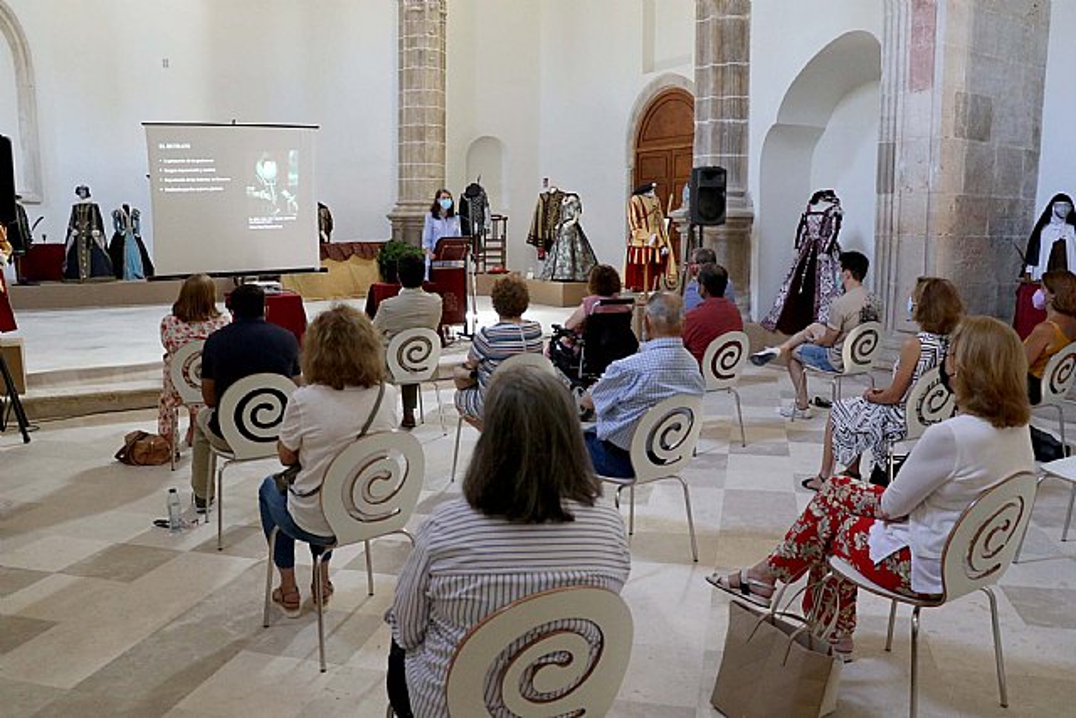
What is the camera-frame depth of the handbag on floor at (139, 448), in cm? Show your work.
Edges: (114, 454), (171, 454)
Real span across the view ≈ 30.2 cm
Span in pixels = 171 − 114 = 57 px
Focal length ≈ 980 px
Depth = focal length × real span / span in pixels = 980 × 30.2 / 57 = 519.2 cm
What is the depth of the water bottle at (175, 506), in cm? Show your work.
Edges: (172, 487), (177, 531)
Real span across the view ≈ 18.7 cm
Span in pixels = √((177 − 172)² + (531 − 487)²) = 44 px
Depth = focal length × real span / span in pixels = 980 × 18.7 / 44 = 416.5 cm
